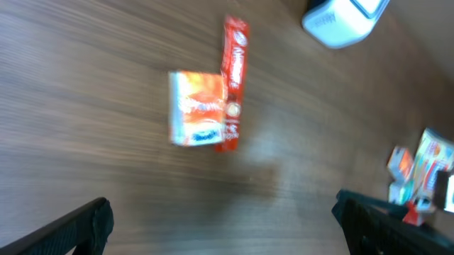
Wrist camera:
The approach depth from the fingertips to the packet located at <234, 66> is about 8 in.
From the wrist cam's viewpoint, getting the tool on the packet located at <234, 66> means going up.
